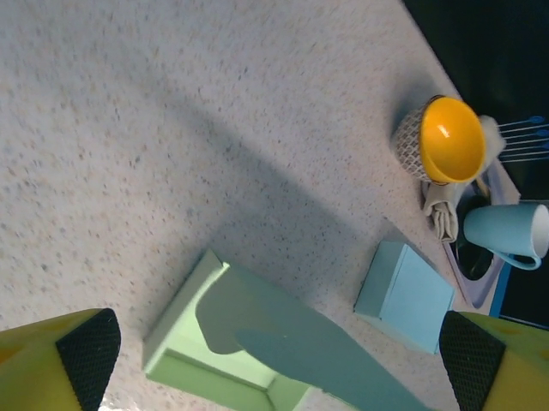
To line the gripper up with the pale blue box seen at 405,299, it needs to move 6.4 inches to the right.
Lining my fingers up with the cloth seen at 441,197 takes a sideways move of 8.7 inches to the right.
